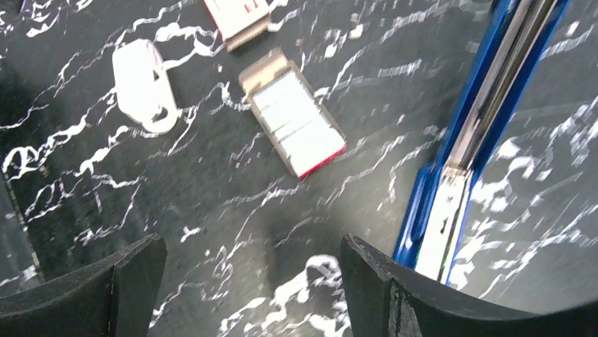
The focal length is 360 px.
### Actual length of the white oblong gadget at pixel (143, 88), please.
about 6.5 centimeters

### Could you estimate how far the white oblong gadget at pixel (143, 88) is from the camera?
about 23.9 centimeters

